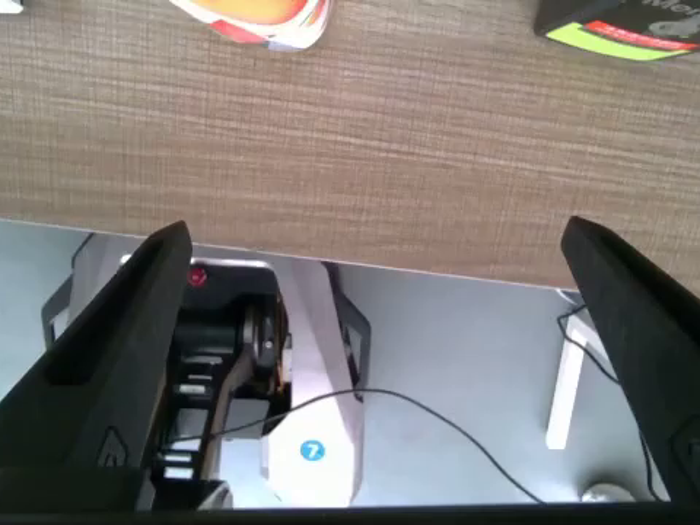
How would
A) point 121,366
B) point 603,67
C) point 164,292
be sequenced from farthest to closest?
point 603,67 → point 164,292 → point 121,366

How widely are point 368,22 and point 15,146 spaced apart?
19.8cm

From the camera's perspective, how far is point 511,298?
1.105 meters

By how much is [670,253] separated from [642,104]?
0.282 feet

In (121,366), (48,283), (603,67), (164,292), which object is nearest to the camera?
(121,366)

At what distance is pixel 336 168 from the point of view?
25.2 cm

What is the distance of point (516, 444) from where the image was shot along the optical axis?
119.7 centimetres

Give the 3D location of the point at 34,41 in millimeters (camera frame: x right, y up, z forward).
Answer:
(-162, 113, 234)

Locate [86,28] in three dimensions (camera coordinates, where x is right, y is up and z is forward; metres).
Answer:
(-0.134, 0.119, 0.233)

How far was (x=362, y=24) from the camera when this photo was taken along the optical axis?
235 millimetres

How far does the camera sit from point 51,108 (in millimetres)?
243

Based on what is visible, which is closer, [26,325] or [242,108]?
[242,108]

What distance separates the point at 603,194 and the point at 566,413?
1067 millimetres

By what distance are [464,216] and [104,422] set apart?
0.715 ft

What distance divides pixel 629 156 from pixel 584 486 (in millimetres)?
1249

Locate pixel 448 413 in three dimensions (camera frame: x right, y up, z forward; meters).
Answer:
(0.242, -0.373, 1.174)

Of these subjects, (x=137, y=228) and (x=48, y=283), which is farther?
(x=48, y=283)

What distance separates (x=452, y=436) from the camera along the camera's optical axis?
1.188 m

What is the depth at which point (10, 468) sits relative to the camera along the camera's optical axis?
5.9 centimetres

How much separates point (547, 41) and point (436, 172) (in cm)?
8.4

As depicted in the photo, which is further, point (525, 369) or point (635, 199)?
point (525, 369)

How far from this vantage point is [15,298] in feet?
3.481

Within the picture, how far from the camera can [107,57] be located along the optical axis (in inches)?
9.33
